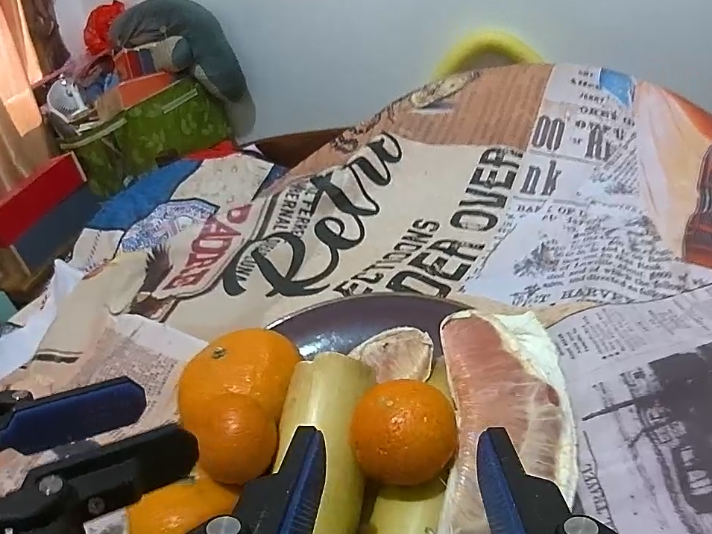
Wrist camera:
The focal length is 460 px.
If the fingers spread to 2 inches, is the large orange at 404,426 too wide for them?
No.
In comparison to the peeled pomelo wedge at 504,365, how is the cloth at 561,193 placed relative to the camera: closer or farther?
Farther.
To reach the cloth at 561,193, does the large orange at 404,426 need to go left or right, judging by the image?
Right.
